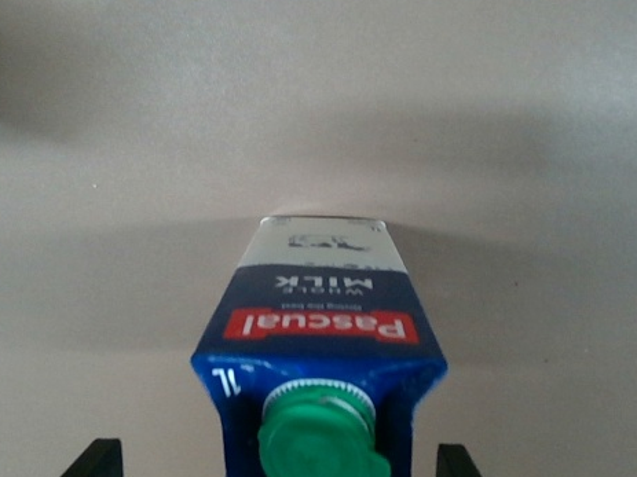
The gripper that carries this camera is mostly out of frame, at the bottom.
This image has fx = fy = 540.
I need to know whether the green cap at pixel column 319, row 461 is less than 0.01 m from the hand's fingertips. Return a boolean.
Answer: False
